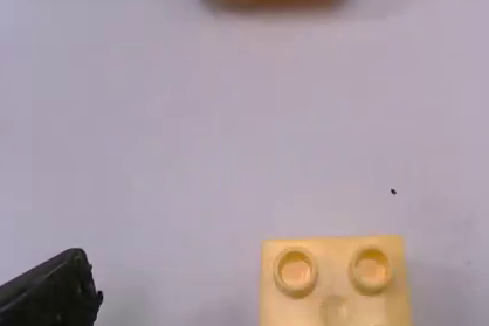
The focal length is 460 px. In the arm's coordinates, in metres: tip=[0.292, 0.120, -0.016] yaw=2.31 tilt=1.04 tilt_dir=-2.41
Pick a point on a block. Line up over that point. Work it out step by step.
Block: pixel (336, 316)
Going straight down, the gripper lands at: (317, 277)
Offset right in the picture ≈ 0.004 m
Offset up in the picture ≈ -0.008 m
Picture right, in the arm's axes = (cos(yaw), sin(yaw)) = (cos(2.31), sin(2.31)) = (-0.674, 0.739)
Picture up, in the arm's axes = (-sin(yaw), cos(yaw)) = (-0.739, -0.674)
Move = offset right × picture right + offset up × picture up = 0.004 × (-0.674, 0.739) + (-0.008) × (-0.739, -0.674) = (0.003, 0.008) m
Goal = tip + move = (0.292, 0.120) + (0.003, 0.008) = (0.295, 0.128) m
Distance to move = √(0.003² + 0.008²) = 0.009 m
Lined up before moving (within 0.02 m)? 0.009 < 0.02, so yes
